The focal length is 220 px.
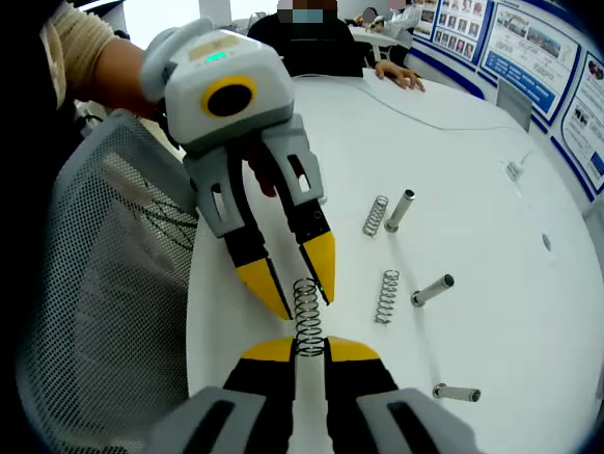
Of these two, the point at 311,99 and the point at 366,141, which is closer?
the point at 366,141

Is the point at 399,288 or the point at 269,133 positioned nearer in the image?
the point at 269,133

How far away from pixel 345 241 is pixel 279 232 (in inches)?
2.76

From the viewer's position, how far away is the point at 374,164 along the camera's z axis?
0.29 m

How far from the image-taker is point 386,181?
0.28m

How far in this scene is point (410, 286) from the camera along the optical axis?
0.20 metres

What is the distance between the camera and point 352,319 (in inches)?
7.21

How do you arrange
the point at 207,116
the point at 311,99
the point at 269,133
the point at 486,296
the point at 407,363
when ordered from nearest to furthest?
the point at 207,116 < the point at 269,133 < the point at 407,363 < the point at 486,296 < the point at 311,99

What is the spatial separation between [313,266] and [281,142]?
0.08 m

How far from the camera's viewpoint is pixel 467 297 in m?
0.19

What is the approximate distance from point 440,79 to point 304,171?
3583 mm

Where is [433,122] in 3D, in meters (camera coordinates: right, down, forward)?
(0.291, -0.240, 0.388)

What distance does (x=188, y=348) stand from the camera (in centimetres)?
16.5

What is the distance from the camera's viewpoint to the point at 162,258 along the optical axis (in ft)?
0.77

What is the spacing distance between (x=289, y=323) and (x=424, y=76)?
3.97 metres

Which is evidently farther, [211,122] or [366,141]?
[366,141]

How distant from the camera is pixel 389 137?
336 millimetres

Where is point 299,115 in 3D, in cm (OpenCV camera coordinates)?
(-0.2, -7.7, 13.8)

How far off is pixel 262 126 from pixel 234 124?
2.1 cm

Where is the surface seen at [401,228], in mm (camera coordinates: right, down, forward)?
(115, 1, 236)

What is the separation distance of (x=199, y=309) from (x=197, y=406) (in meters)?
0.16

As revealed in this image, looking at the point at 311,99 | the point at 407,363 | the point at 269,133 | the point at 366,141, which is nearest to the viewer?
the point at 269,133

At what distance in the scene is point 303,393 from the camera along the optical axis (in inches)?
5.80
